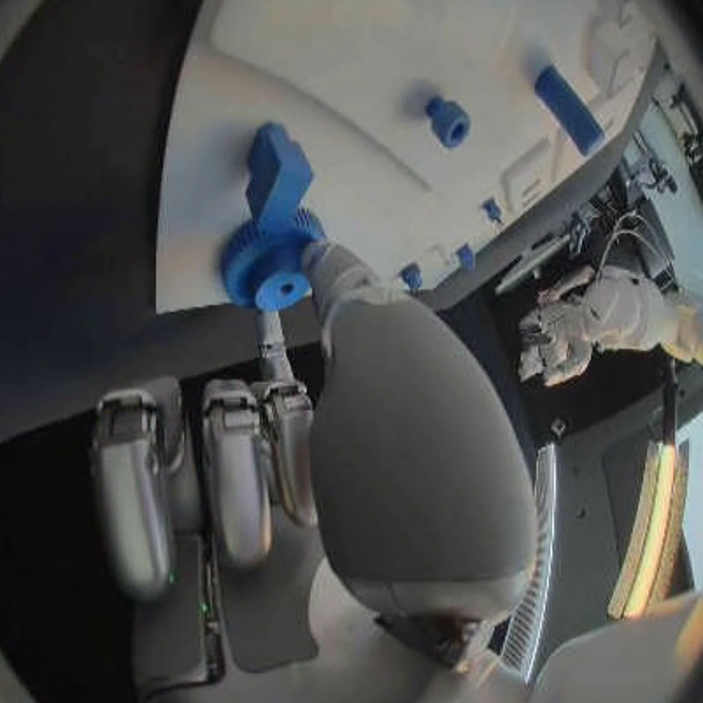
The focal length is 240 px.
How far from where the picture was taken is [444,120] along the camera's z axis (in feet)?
0.218

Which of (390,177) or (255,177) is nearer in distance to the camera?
(255,177)

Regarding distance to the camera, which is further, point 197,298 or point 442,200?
point 442,200

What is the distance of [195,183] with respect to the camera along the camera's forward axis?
0.214ft

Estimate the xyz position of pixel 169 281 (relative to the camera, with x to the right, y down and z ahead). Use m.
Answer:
(-0.091, -0.029, 0.094)

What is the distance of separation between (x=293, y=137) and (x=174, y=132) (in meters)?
0.042

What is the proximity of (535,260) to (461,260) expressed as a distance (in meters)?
1.503

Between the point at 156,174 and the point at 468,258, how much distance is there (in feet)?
1.039

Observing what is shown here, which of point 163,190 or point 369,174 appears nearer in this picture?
point 163,190

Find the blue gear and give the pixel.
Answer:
(274, 265)

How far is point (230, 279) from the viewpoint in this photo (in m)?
0.113

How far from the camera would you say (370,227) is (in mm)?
151

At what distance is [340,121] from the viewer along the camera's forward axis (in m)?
0.075

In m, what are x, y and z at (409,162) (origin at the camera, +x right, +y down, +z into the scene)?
(0.029, -0.073, 0.099)

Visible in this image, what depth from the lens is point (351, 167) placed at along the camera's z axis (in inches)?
3.87

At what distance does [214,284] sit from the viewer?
0.118 meters

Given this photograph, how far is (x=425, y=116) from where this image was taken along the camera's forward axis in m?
0.076

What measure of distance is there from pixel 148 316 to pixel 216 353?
9.5 cm
